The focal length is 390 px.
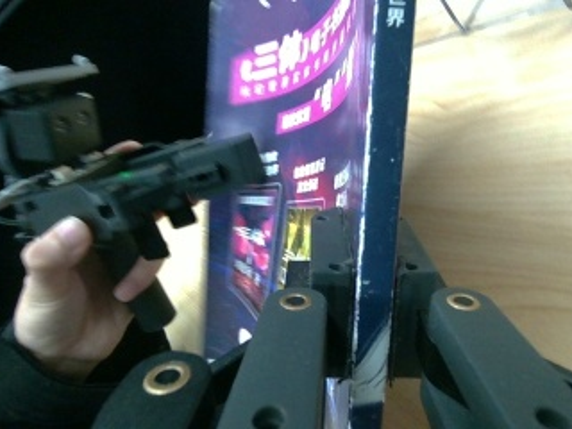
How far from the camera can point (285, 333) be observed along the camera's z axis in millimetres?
64

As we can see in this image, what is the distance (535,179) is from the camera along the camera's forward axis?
171 mm

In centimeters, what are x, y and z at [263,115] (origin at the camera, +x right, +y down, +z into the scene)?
(-1.1, -5.3, 21.0)

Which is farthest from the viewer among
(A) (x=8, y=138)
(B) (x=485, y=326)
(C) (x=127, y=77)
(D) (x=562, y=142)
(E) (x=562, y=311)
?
(C) (x=127, y=77)

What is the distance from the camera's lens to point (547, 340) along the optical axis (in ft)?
0.444

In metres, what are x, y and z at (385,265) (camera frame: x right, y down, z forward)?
(0.019, 0.010, 0.072)

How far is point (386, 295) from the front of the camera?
0.073 metres

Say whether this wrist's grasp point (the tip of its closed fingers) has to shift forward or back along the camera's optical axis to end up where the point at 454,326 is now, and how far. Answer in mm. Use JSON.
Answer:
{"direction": "back", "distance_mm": 49}

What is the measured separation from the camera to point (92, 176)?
0.221 meters

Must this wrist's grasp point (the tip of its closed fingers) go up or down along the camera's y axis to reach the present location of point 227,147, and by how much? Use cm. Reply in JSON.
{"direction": "up", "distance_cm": 3.9}

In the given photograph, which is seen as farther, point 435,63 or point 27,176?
point 435,63

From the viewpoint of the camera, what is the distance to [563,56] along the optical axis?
0.638ft

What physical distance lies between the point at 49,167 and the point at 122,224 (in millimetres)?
67

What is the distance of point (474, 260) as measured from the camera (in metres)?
0.174

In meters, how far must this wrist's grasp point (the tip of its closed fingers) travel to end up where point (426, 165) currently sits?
0.140

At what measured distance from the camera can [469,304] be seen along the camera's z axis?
0.070 m

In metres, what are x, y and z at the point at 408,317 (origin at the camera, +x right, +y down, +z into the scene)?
(0.025, 0.021, 0.076)

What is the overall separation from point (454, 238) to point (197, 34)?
60.02 inches

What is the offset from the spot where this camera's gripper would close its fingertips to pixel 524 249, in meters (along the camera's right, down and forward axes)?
(0.084, 0.009, 0.047)

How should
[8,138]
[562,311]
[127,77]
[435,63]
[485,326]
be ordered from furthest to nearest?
[127,77] > [435,63] > [8,138] > [562,311] > [485,326]

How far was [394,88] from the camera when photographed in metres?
0.068

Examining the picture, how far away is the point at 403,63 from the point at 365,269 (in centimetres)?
3.8

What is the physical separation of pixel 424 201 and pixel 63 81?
0.223m

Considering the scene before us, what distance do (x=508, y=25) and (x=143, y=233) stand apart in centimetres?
26.7

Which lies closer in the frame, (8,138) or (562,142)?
(562,142)

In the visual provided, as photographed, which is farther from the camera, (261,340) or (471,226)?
(471,226)

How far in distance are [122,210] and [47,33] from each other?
1330mm
